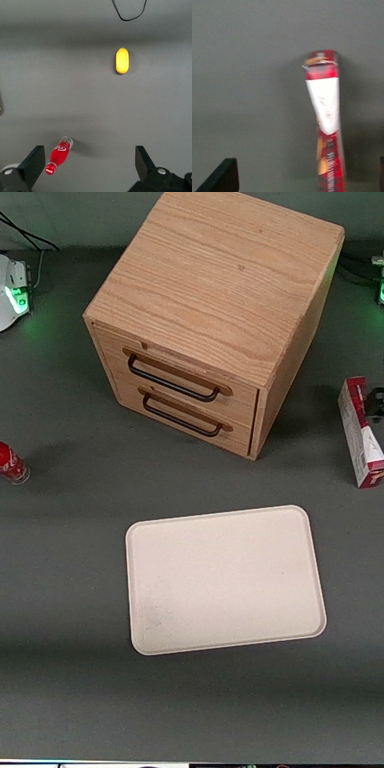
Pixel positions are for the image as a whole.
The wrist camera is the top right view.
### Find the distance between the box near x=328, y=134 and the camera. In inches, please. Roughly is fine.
about 12 inches

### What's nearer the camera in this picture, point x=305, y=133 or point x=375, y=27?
point x=375, y=27

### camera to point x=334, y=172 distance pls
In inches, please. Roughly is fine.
about 13 inches

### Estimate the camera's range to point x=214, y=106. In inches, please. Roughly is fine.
about 18 inches

